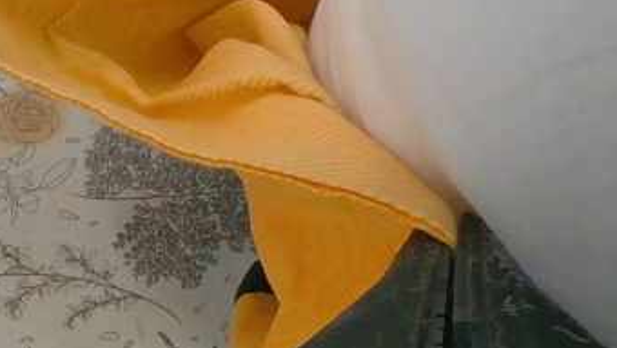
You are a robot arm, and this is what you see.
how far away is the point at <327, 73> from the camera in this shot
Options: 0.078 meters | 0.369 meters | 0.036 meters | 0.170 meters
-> 0.170 meters
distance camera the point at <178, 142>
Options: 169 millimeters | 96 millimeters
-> 169 millimeters
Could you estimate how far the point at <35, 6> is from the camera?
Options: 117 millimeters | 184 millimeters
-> 184 millimeters
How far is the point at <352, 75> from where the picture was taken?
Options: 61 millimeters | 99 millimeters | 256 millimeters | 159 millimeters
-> 159 millimeters
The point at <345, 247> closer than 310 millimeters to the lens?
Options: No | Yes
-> Yes
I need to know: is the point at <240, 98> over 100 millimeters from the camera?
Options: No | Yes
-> Yes
